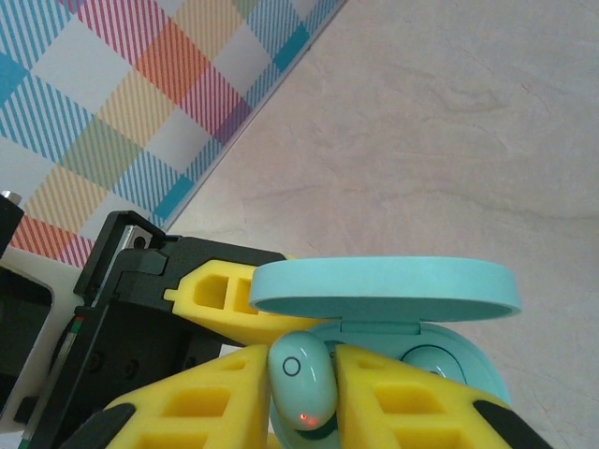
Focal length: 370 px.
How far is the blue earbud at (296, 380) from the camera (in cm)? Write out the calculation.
True size ≈ 1.4 cm
Edges: (271, 385), (334, 375)
Size in pixels = √((334 − 271)² + (385 − 375)²) = 64 px
Distance = focal length × true size / size in pixels = 370 × 1.4 / 64 = 8.1 cm
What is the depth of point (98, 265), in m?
0.130
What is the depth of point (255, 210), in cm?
52.0
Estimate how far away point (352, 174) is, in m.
0.463
